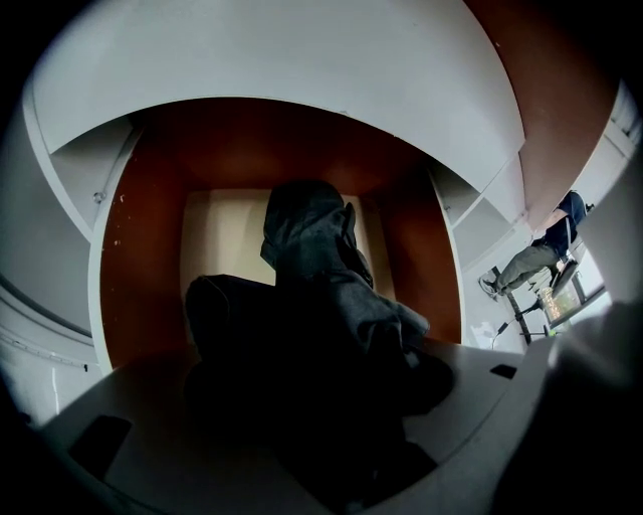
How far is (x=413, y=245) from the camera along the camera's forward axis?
179 millimetres

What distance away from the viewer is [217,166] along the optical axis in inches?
4.82

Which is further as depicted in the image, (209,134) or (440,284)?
(440,284)

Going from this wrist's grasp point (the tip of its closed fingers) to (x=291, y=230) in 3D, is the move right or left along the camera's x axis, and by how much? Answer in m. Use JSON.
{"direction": "left", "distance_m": 0.036}

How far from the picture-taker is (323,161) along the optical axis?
14.4 centimetres

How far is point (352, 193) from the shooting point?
8.41 inches

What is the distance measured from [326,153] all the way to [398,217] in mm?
131

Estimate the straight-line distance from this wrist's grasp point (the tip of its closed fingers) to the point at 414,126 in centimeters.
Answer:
13.1

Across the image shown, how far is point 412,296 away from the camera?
183 millimetres

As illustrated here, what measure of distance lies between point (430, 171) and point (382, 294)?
0.174 meters

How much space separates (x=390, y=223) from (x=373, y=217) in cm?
2.8

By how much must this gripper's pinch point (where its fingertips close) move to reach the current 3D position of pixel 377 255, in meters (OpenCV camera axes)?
(0.071, -0.052, 0.105)

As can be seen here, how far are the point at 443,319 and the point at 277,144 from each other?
0.815 ft

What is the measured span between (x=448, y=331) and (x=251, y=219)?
259mm

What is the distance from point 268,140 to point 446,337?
27.0 cm

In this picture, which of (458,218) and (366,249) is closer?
(458,218)

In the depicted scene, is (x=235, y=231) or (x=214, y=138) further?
(x=235, y=231)

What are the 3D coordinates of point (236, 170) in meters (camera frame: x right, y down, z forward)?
(-0.091, -0.089, 0.135)

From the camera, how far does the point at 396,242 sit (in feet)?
0.674

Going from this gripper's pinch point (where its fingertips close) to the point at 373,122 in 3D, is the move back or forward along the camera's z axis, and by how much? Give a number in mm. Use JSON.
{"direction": "back", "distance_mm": 62}

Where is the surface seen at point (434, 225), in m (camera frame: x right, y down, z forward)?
(0.127, -0.033, 0.149)

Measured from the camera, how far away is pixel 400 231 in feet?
0.646

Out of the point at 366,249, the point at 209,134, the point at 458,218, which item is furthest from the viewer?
the point at 366,249

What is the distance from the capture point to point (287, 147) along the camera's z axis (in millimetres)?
120

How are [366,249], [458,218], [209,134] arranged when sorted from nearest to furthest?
1. [209,134]
2. [458,218]
3. [366,249]

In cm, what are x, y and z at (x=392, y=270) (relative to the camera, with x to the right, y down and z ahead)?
(10.4, 2.3, 21.5)

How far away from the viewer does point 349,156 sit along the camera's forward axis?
13.9 cm
